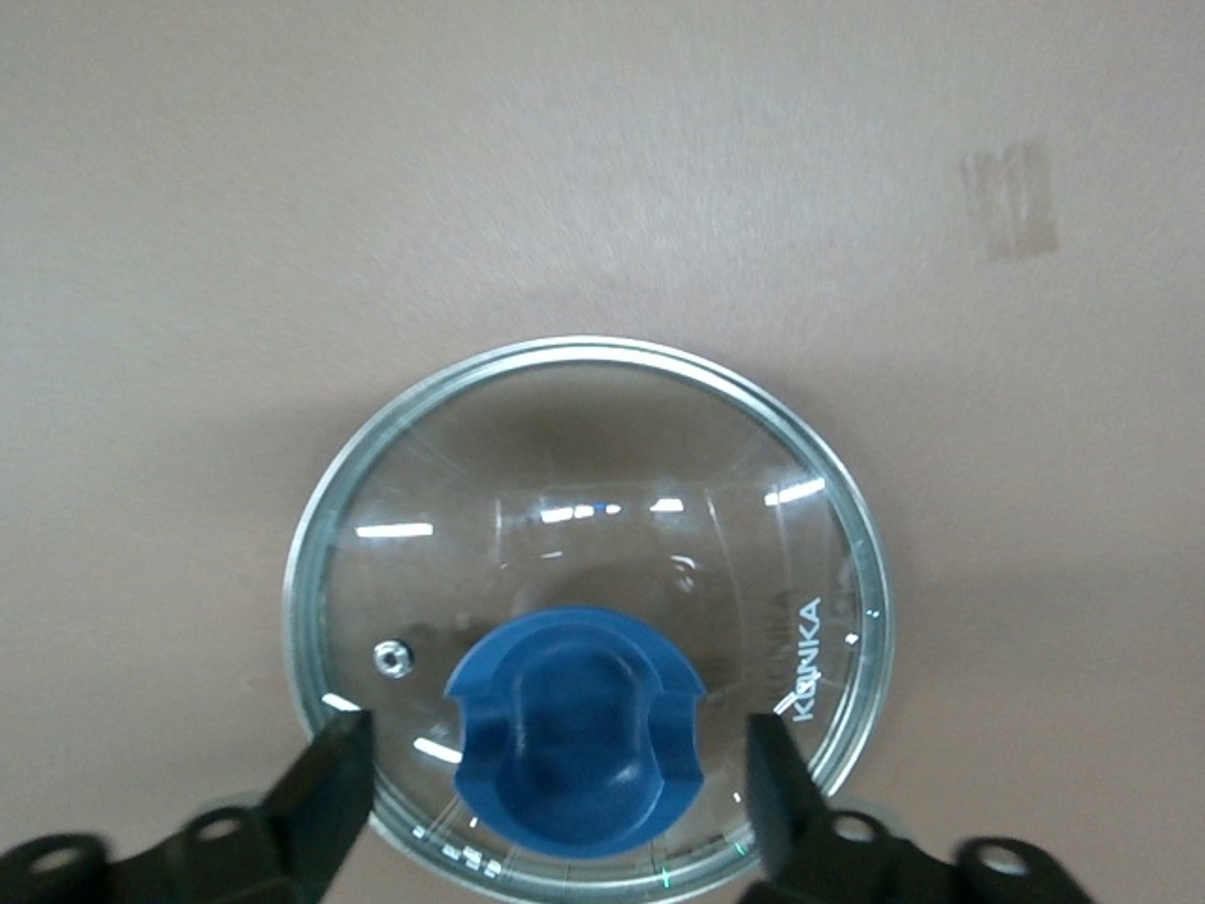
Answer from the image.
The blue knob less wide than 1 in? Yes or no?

no

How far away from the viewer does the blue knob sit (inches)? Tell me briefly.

Maybe 6.7 in.

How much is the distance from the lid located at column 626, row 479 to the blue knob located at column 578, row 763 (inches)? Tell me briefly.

Estimated: 2.9 in.

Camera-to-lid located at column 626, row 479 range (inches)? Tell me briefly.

Roughly 7.9 in.

